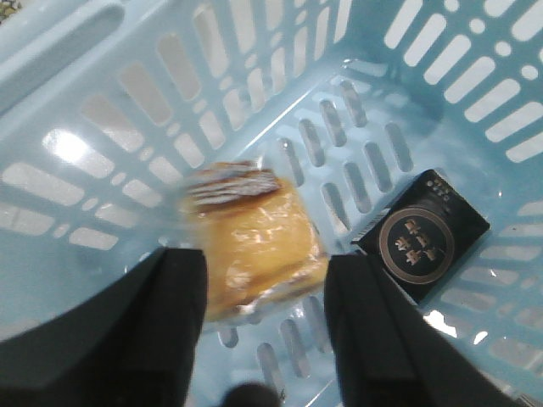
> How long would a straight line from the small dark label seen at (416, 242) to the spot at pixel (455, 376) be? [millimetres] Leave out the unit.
210
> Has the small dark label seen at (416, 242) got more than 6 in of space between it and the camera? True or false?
True.
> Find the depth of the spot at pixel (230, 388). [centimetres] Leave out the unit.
27.1
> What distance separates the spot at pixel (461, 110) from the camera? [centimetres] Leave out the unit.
29.0
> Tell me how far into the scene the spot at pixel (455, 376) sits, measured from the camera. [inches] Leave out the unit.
2.8
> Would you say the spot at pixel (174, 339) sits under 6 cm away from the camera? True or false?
False.
